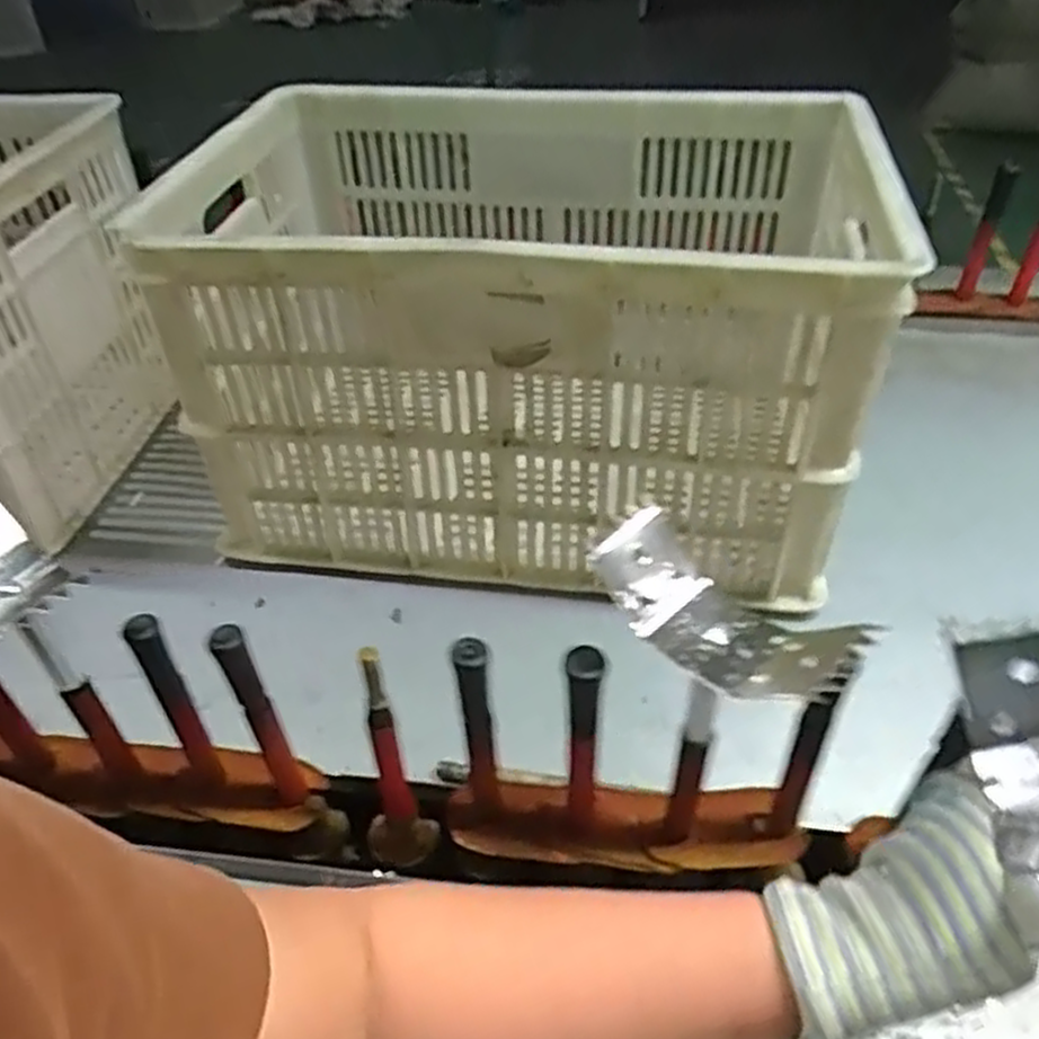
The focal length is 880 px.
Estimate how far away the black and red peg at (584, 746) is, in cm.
43.7
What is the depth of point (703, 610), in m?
0.35
